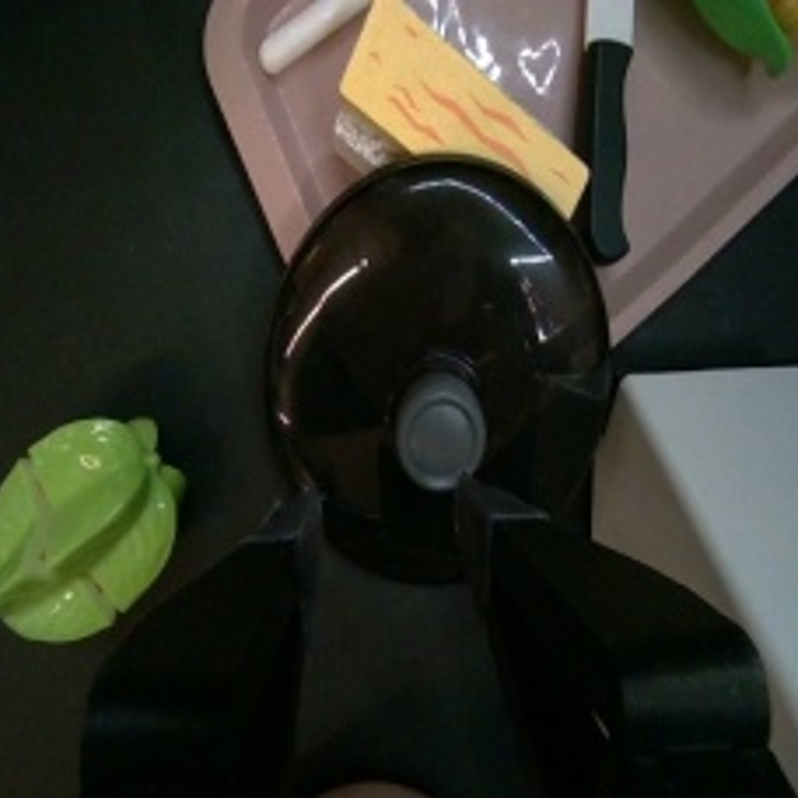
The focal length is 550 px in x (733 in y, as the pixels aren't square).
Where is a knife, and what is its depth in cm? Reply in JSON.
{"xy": [600, 131], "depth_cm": 18.5}
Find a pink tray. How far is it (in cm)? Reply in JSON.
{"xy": [712, 138], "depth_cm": 19.9}
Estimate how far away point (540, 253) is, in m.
0.16
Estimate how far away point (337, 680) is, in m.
0.22
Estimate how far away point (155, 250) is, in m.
0.20
